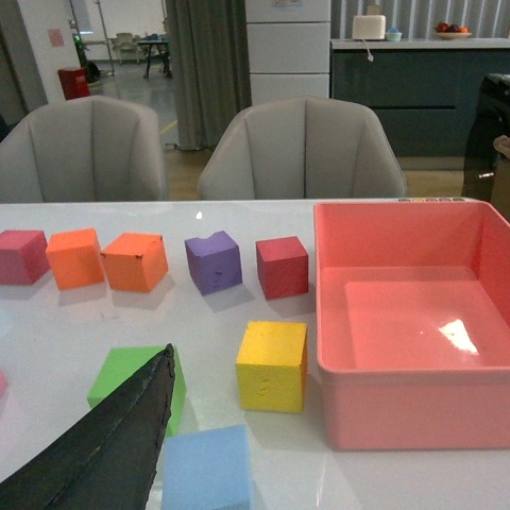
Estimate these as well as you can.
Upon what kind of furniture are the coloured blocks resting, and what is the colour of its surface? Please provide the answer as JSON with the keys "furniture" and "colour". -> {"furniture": "table", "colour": "white"}
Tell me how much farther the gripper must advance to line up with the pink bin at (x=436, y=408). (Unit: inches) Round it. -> 6 inches
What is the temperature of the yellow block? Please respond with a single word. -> Unknown
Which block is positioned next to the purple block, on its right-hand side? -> The red block is next to the purple block on its right.
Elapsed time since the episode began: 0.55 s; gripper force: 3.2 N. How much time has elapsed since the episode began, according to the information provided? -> 0.55 s has elapsed.
